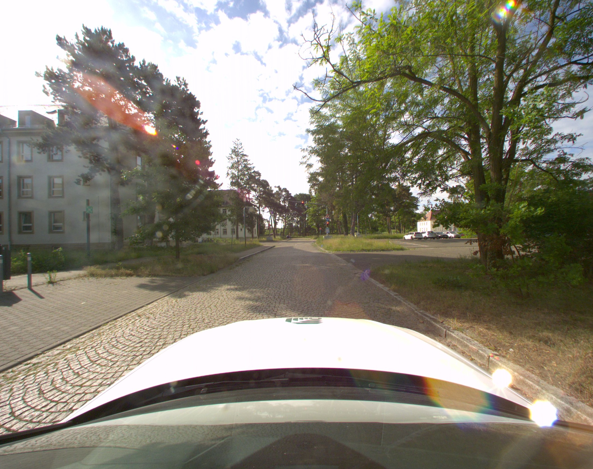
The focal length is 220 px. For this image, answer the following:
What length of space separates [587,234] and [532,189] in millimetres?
5230

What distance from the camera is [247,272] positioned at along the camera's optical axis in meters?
9.32

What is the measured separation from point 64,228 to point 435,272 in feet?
124

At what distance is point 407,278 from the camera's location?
19.2ft

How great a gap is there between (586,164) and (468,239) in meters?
6.99

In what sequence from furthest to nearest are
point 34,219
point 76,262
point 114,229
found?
point 34,219
point 114,229
point 76,262

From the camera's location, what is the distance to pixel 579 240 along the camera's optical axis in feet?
16.4

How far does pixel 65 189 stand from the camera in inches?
860

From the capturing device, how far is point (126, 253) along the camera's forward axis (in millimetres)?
17697

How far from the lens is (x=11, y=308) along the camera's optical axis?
5097 mm

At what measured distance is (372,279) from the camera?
7153 millimetres

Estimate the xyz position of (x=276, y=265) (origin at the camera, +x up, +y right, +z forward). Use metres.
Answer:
(-1.56, -1.22, 11.04)

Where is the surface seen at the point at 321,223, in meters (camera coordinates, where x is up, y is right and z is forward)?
(2.87, 6.43, 68.69)

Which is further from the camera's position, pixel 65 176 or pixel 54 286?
pixel 65 176

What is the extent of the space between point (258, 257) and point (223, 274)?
581 centimetres

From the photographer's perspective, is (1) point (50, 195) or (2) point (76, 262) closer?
(2) point (76, 262)

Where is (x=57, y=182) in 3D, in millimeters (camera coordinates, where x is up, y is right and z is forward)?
(5140, -25269, 23015)

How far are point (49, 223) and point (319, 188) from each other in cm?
2814

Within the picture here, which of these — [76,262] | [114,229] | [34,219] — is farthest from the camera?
[34,219]

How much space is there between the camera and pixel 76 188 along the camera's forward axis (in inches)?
860

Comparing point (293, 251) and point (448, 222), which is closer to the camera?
point (448, 222)

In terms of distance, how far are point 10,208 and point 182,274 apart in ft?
87.8

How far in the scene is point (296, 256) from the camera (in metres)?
15.0
